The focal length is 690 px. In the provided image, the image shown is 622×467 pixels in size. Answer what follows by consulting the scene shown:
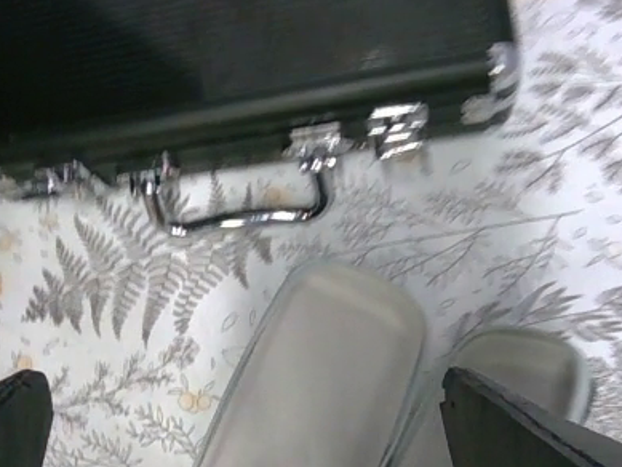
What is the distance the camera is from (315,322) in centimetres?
36.7

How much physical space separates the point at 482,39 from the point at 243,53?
113 millimetres

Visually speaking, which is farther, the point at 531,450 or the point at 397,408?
the point at 397,408

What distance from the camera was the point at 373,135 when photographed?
35.9 centimetres

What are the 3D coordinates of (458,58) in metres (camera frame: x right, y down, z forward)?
(0.066, -0.079, 0.331)

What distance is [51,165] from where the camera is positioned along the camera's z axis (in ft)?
1.202

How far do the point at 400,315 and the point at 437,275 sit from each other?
29 mm

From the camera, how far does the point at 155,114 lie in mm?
352

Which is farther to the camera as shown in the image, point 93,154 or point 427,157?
point 427,157

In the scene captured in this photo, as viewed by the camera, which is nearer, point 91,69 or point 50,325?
point 91,69

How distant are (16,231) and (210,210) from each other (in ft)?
0.416

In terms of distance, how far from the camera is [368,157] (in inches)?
15.64

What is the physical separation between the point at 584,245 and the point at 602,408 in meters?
0.082

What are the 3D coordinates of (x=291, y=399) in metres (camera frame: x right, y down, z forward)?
(-0.011, 0.087, 0.359)

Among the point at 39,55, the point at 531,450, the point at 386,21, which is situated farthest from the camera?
the point at 39,55

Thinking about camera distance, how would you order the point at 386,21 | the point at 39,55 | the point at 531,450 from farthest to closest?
the point at 39,55
the point at 386,21
the point at 531,450

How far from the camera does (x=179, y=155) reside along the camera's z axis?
1.224 feet

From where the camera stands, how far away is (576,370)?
298 millimetres

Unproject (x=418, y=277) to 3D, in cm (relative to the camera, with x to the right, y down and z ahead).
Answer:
(5.6, 2.4, 37.4)

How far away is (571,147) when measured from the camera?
381 mm

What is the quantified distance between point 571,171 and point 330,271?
0.456ft

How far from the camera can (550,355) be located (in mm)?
316

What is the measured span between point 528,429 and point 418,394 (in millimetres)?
253
